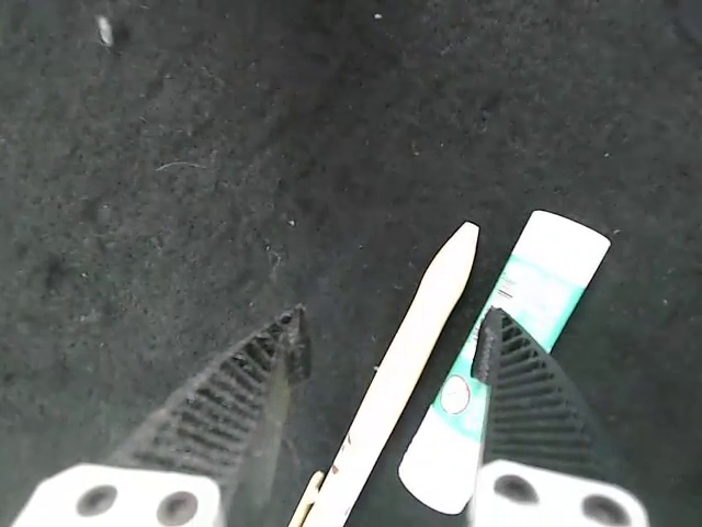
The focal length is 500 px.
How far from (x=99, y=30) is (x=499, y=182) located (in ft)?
0.45

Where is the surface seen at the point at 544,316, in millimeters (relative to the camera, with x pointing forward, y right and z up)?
(138, 55, -16)

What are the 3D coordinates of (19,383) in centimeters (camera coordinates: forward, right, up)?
(17.7, -11.6, -4.5)

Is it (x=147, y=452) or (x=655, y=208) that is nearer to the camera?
(x=147, y=452)

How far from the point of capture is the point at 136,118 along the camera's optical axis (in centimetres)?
16.4

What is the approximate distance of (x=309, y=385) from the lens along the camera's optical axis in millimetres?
157

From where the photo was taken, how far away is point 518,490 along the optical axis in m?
0.08

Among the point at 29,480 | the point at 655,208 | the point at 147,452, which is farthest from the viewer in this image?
the point at 29,480

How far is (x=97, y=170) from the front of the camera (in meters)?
0.17

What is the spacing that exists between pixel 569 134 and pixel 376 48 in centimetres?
6.0

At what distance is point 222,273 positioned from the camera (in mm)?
161

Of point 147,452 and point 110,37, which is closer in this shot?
point 147,452

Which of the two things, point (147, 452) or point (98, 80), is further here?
point (98, 80)

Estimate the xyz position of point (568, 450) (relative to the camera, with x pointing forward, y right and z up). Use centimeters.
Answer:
(8.4, 3.8, -3.2)

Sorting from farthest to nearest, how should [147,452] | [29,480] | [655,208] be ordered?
[29,480]
[655,208]
[147,452]

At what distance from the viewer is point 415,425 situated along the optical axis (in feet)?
0.50

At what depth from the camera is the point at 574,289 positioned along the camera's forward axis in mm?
137

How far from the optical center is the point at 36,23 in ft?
0.55

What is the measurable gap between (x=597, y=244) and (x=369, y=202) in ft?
0.21

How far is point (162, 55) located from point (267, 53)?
0.116ft

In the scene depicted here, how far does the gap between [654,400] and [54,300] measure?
19.1 centimetres

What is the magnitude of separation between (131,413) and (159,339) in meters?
0.03

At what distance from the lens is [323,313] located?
155mm
